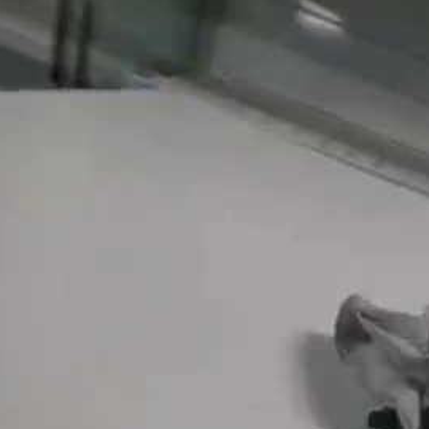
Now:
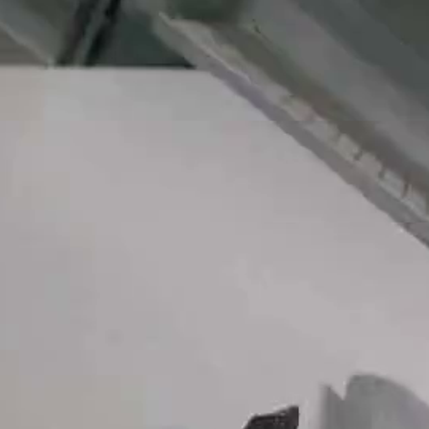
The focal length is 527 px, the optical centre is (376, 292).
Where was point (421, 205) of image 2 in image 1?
[425, 182]
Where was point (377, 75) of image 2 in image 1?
[351, 78]
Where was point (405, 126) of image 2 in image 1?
[392, 118]
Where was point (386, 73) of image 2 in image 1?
[360, 74]
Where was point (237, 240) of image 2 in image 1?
[208, 201]
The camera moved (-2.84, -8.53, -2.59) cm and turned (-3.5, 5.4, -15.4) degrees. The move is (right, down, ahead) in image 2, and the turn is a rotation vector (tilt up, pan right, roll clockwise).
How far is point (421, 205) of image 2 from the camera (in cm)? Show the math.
In image 1: (425, 182)
Lens distortion: small
Without the rotation = (425, 182) rotated by (3.5, -5.4, 15.4) degrees = (408, 160)
Disparity in y = 160 - 205 = -45 px
Pixels from centre = 160 - 292 = -132 px
Depth = (focal length * move down - pixels from centre * move ahead) / disparity = (527 * (-8.53) - (-132) * (-2.59)) / (-45) = (-4495.31 - 341.88) / (-45) = -4837.19 / (-45) = 107.5 cm
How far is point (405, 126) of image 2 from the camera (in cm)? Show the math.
In image 1: (392, 118)
Lens distortion: small
Without the rotation = (392, 118) rotated by (3.5, -5.4, 15.4) degrees = (394, 87)
Disparity in y = 87 - 126 = -39 px
Pixels from centre = 87 - 292 = -205 px
Depth = (focal length * move down - pixels from centre * move ahead) / disparity = (527 * (-8.53) - (-205) * (-2.59)) / (-39) = (-4495.31 - 530.95) / (-39) = -5026.26 / (-39) = 128.9 cm
